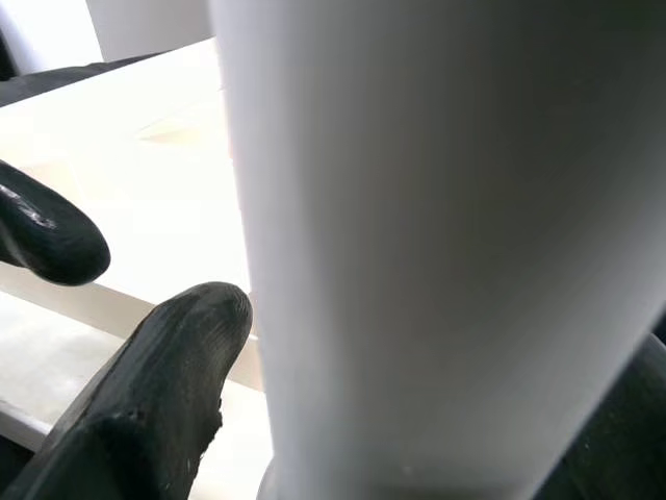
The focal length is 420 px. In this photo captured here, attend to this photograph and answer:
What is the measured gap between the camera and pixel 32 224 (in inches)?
4.15

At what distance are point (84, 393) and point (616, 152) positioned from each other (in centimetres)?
7.5

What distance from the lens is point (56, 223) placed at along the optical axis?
0.352 ft

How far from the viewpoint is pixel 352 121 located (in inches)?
1.83

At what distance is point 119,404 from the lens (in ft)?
0.189

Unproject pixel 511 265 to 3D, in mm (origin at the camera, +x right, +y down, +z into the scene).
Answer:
(20, 2, 47)

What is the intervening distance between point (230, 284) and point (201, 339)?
0.024m

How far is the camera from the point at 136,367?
62 millimetres

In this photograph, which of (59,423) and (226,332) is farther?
(226,332)

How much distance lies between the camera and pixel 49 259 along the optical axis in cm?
10.7

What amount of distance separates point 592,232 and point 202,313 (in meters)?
0.062

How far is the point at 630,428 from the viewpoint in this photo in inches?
2.41

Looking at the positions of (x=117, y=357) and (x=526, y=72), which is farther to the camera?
(x=117, y=357)

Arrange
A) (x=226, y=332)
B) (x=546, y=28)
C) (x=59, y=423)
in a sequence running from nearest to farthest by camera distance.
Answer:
1. (x=546, y=28)
2. (x=59, y=423)
3. (x=226, y=332)

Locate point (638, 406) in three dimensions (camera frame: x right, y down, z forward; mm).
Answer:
(43, 23, 59)

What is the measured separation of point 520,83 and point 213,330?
63mm

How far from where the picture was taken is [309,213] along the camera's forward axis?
0.174 ft
